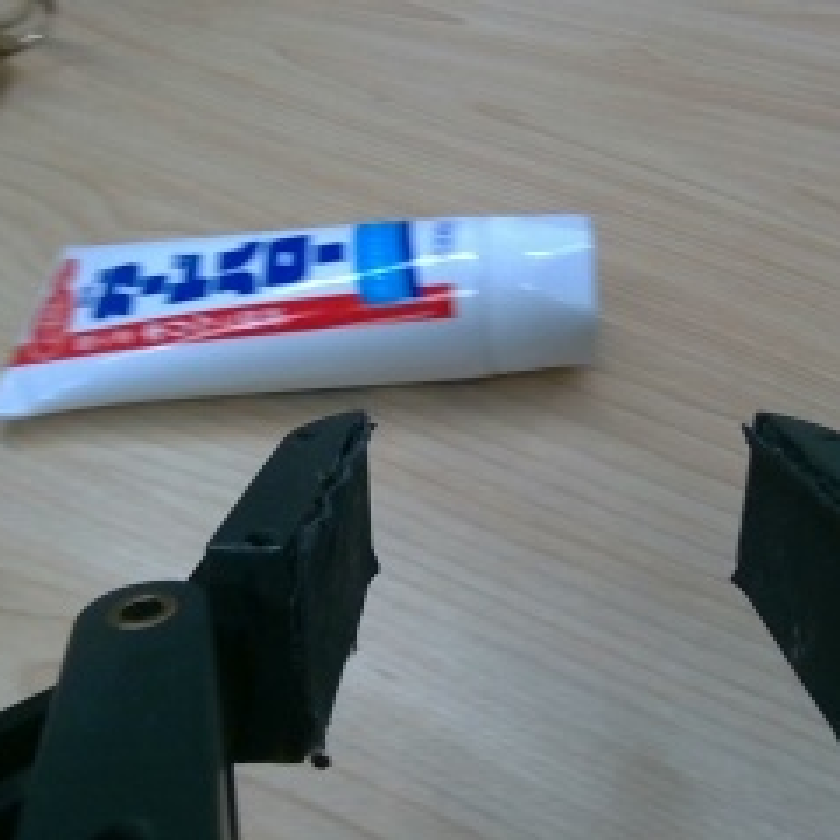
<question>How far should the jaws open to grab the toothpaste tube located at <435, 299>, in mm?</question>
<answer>39</answer>
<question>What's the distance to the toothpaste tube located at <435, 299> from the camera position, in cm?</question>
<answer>17.5</answer>
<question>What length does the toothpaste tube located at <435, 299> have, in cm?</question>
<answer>14.3</answer>
